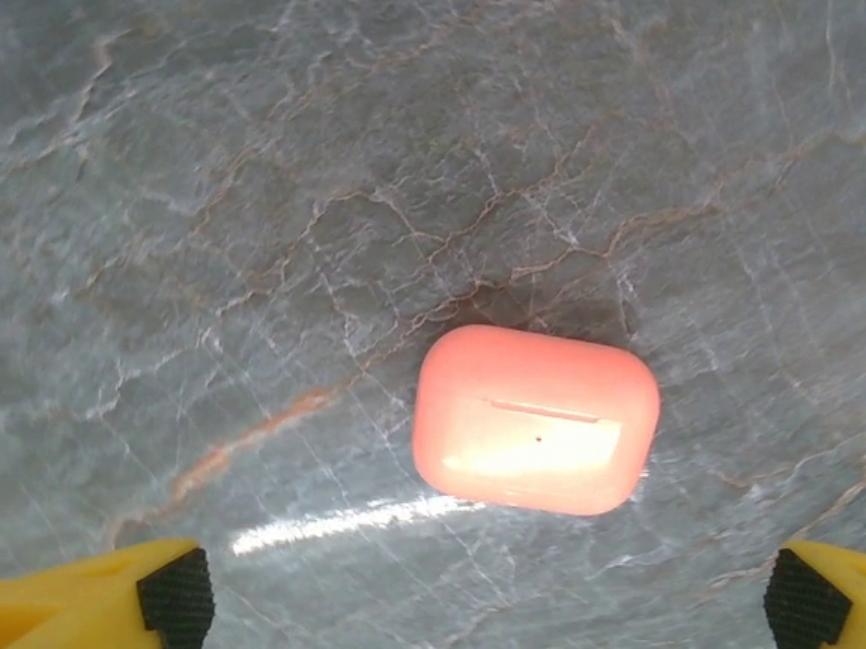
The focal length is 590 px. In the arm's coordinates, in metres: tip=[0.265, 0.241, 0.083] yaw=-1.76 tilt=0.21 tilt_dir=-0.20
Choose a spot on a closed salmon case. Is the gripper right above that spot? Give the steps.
Closed salmon case: at (535, 419)
Spot straight below the gripper: (488, 445)
Offset right in the picture ≈ 0.011 m
Offset up in the picture ≈ 0.007 m
Picture right, in the arm's axes = (cos(yaw), sin(yaw)) = (cos(-1.76), sin(-1.76)) = (-0.188, -0.982)
Picture up, in the arm's axes = (-sin(yaw), cos(yaw)) = (0.982, -0.188)
Move = offset right × picture right + offset up × picture up = 0.011 × (-0.188, -0.982) + 0.007 × (0.982, -0.188) = (0.005, -0.012) m
Goal = tip + move = (0.265, 0.241) + (0.005, -0.012) = (0.270, 0.229) m
Length of the move = √(0.005² + (-0.012)²) = 0.013 m
Lined up (within 0.02 m)? 0.013 < 0.02, so yes
